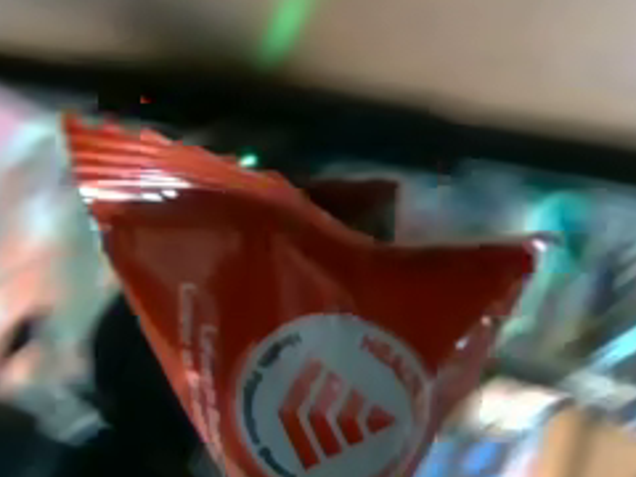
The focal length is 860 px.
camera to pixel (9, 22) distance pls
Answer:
0.406 m
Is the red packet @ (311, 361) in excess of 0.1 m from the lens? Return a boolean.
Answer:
false
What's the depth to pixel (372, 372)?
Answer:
0.071 m
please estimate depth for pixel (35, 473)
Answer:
0.208 m
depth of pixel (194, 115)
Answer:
0.410 m
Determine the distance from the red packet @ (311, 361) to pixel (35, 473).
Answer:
0.161 m
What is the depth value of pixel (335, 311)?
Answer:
0.070 m
